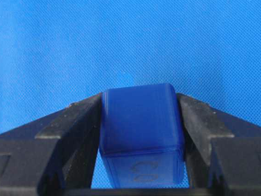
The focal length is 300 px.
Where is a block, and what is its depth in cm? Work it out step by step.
Position in the image: (141, 124)
Edge pixels: (100, 136), (183, 135)
Size in pixels = √((183 - 100)² + (136 - 135)²) = 83 px
True size ≈ 3.6 cm
Depth = focal length · true size / size in pixels = 300 · 3.6 / 83 = 13.0 cm
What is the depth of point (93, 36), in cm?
22.3
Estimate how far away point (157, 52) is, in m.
0.214
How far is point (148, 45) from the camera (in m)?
0.216
